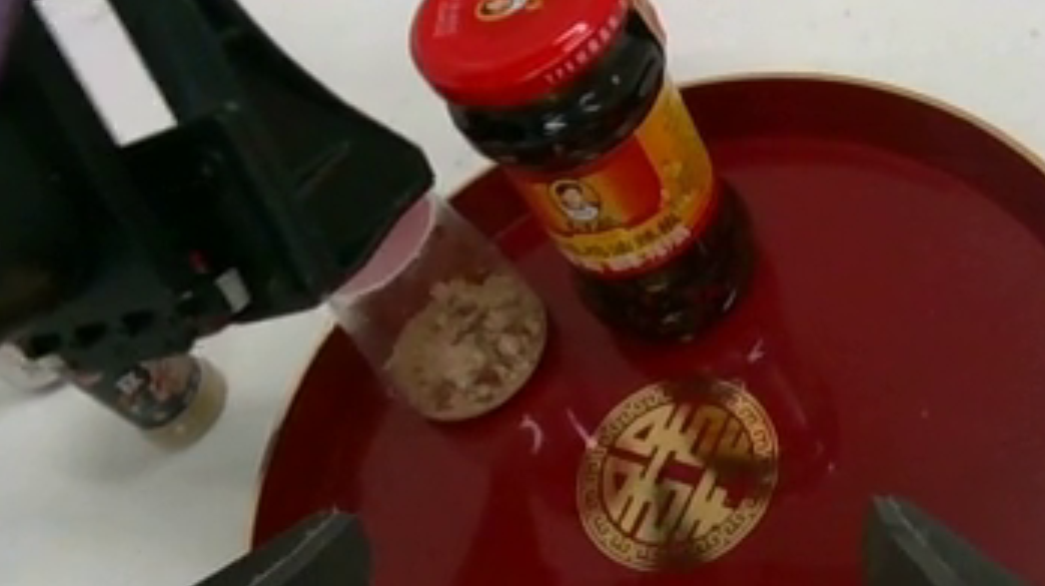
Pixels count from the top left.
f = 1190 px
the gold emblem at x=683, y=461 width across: 2.6 inches
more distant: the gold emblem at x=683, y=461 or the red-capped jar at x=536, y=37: the gold emblem
